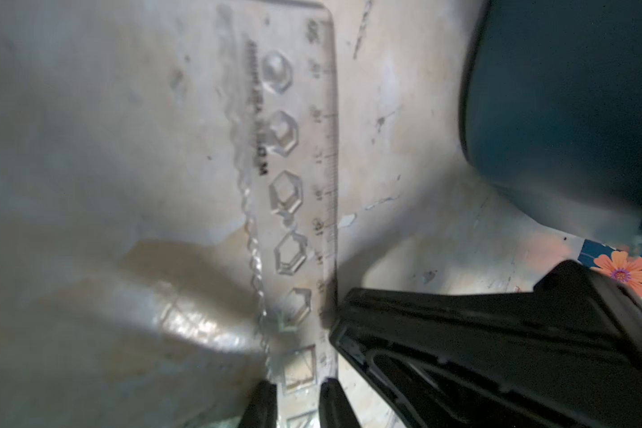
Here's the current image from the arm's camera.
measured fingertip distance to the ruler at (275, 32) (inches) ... 4
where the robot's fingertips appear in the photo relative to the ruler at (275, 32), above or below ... below
